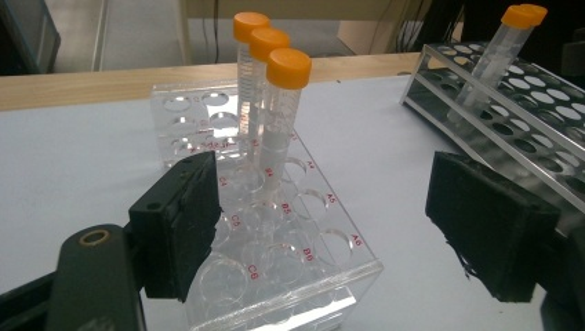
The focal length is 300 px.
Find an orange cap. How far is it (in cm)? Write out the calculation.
Location: (289, 61)
Endpoints: (266, 68), (309, 68)
Span in pixels = 309 − 266 = 43 px
Physical span ≈ 1.9 cm
Depth = focal length × physical span ÷ span in pixels = 300 × 1.9 ÷ 43 = 13.3 cm
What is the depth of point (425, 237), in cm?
22.6
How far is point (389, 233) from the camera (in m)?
0.22
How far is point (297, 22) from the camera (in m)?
2.33
